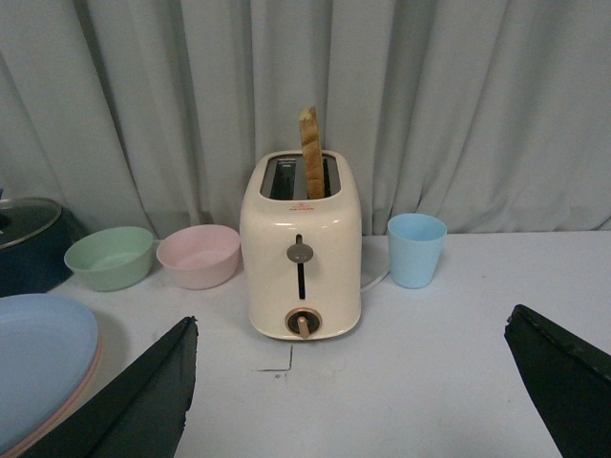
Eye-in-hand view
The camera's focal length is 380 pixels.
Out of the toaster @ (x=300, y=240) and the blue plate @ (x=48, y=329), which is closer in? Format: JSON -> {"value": "toaster"}
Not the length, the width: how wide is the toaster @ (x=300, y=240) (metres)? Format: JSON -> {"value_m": 0.122}
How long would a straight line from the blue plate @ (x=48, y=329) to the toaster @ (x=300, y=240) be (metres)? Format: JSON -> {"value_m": 0.331}
